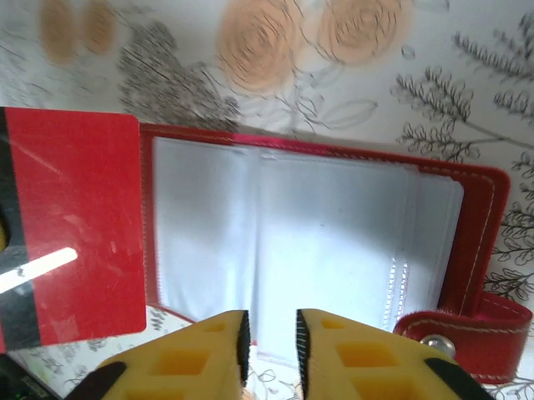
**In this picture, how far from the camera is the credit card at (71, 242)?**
11.1 centimetres.

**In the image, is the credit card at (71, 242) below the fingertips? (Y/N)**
N.

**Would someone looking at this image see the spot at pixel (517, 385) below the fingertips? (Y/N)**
Y.

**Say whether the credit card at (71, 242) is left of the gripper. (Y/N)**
Y.

